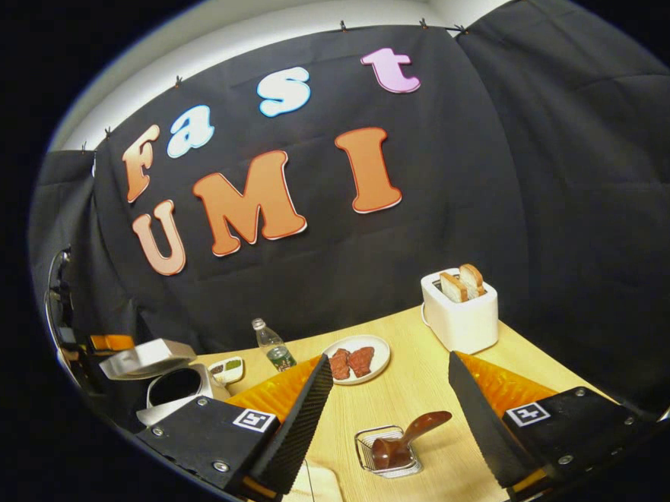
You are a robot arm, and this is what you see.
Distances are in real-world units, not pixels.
A straight line from the point at x=434, y=332 to the point at x=341, y=427 would be thirty-five centimetres long.
A straight line from the point at x=579, y=268 to the point at x=525, y=143 would be fifty-three centimetres long.
A straight line from the point at x=271, y=225 to the point at x=437, y=300 would be fifty-six centimetres long.
The range from the camera to the point at x=341, y=427 is thirty-six centimetres.
Along the camera's viewing axis, the point at x=271, y=225 is seventy-seven centimetres out.
Along the camera's viewing axis, the point at x=525, y=143 is fifty-eight centimetres out.
Along the optical axis, the point at x=579, y=268 is offset behind the point at x=559, y=376 by twenty-five centimetres.
In this image, the depth of the point at x=434, y=332 is roughly fifty-five centimetres.
